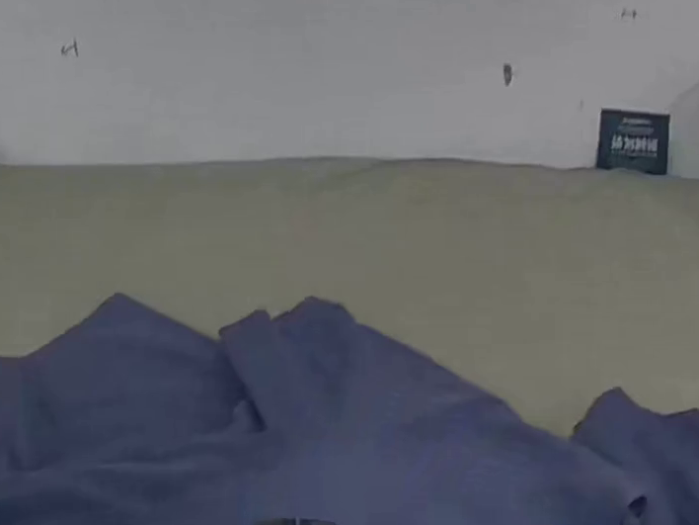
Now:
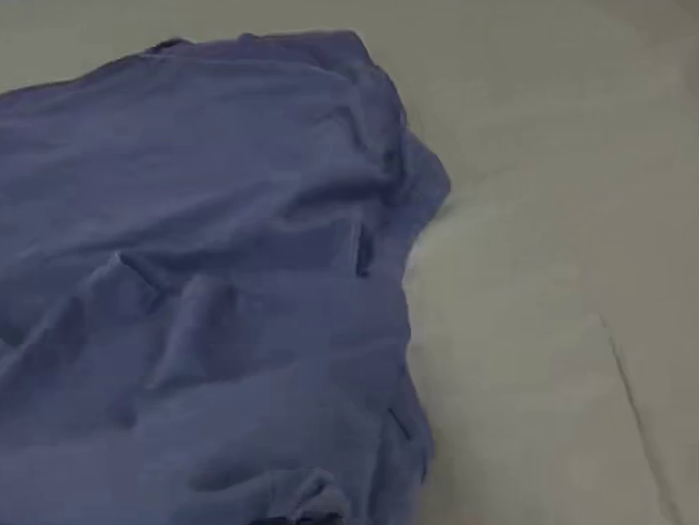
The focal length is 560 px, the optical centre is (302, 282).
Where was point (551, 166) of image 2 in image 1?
out of view
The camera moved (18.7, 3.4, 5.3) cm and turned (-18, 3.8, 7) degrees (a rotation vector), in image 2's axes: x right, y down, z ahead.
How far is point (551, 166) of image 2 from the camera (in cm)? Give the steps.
In image 1: out of view, so can't triangulate
Estimated depth ≈ 33.7 cm
